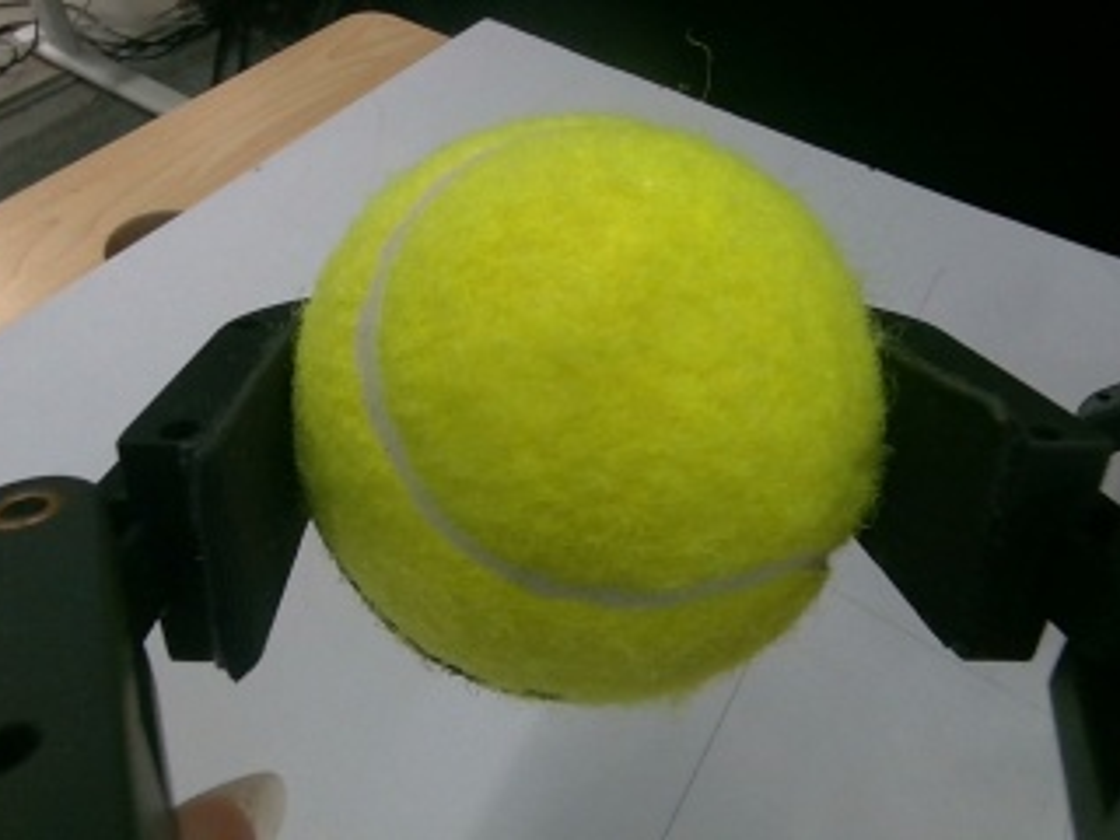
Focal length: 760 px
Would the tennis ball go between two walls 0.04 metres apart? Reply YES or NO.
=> NO
